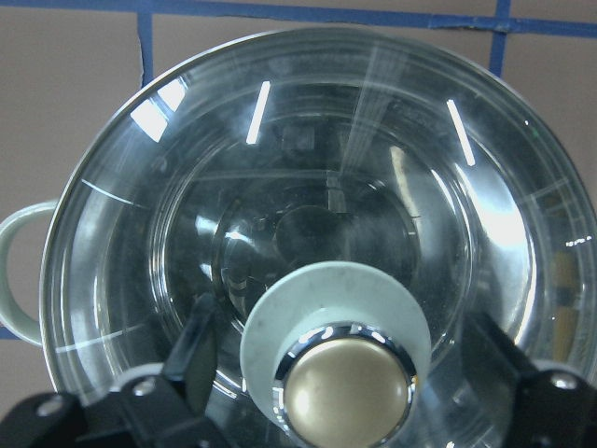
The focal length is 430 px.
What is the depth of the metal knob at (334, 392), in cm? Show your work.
Physical size ≈ 3.7 cm
Edge pixels: (283, 392), (410, 392)
Apparent size = 410 − 283 = 127 px
Depth = focal length × physical size / apparent size = 430 × 3.7 / 127 = 12.5 cm
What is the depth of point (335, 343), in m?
0.123
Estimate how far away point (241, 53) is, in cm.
17.7
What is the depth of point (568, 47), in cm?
30.5
